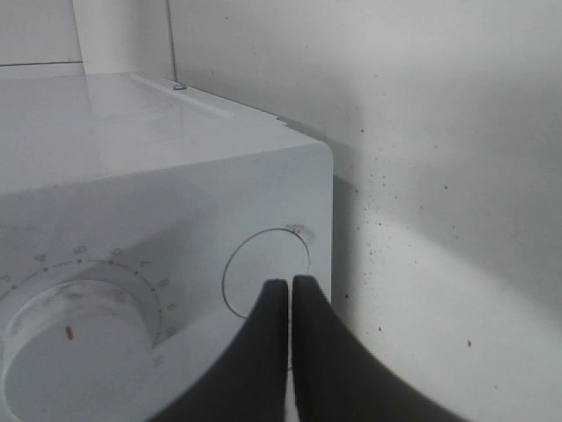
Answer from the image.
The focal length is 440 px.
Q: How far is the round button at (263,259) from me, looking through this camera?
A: 5.9 inches
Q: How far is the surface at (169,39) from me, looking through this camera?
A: 13.8 inches
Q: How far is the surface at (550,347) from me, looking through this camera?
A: 4.3 inches
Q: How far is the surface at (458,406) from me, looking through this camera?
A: 5.5 inches
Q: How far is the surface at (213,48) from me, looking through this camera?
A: 11.2 inches
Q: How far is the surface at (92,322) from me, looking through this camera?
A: 4.5 inches
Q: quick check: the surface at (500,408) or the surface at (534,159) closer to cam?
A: the surface at (534,159)
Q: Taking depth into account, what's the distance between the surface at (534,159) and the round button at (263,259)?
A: 3.3 inches
